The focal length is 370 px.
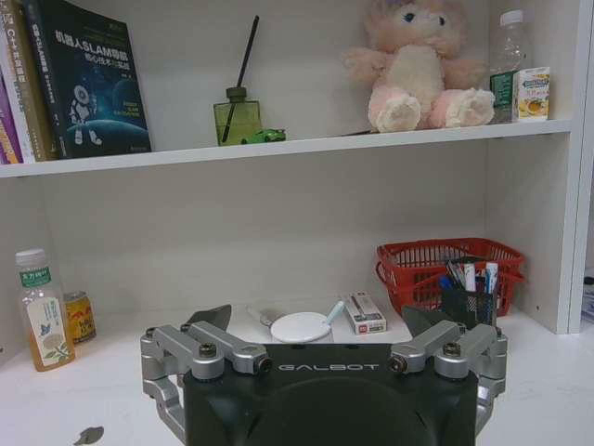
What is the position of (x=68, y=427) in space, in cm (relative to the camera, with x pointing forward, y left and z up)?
(46.5, 29.4, -25.5)

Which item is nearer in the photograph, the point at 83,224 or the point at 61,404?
the point at 61,404

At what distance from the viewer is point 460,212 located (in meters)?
0.801

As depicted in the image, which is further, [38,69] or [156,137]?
[156,137]

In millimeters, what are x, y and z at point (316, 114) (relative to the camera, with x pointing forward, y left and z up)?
(758, -37, 235)

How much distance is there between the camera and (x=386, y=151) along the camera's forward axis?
2.420 feet

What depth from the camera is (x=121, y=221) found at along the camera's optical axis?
798mm

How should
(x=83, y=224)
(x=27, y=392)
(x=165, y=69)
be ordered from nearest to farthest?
(x=27, y=392) → (x=165, y=69) → (x=83, y=224)

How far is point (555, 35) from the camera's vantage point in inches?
21.66

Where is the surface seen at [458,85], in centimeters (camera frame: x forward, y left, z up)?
(64.5, -28.5, 25.4)

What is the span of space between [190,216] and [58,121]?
0.993 ft

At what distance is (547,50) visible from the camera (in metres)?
0.567

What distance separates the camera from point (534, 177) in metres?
0.628

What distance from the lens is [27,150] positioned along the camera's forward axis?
1.932 ft

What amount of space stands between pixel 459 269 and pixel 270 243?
38.9cm

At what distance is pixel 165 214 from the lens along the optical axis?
79.5 centimetres

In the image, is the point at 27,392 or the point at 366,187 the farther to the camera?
the point at 366,187

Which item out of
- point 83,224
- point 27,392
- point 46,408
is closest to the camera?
point 46,408

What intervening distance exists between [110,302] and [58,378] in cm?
25.6

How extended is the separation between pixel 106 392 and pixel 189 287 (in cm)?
31.5

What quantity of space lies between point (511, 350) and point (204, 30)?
795 millimetres

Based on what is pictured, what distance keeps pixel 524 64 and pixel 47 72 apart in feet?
2.471

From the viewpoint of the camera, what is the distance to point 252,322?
0.739 meters
